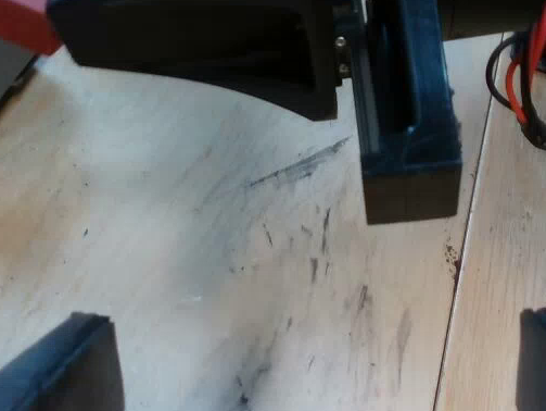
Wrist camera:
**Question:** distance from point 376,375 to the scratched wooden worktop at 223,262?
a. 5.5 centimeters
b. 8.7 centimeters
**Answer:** b

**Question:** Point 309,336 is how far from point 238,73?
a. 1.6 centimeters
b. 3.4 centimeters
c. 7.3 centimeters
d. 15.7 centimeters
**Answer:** d

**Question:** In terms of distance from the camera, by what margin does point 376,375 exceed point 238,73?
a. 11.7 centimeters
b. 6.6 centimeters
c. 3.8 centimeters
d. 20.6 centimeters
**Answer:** a

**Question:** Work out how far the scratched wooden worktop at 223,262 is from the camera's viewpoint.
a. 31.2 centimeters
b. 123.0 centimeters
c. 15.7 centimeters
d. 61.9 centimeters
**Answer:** a

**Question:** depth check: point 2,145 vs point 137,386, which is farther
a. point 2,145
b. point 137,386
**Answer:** a

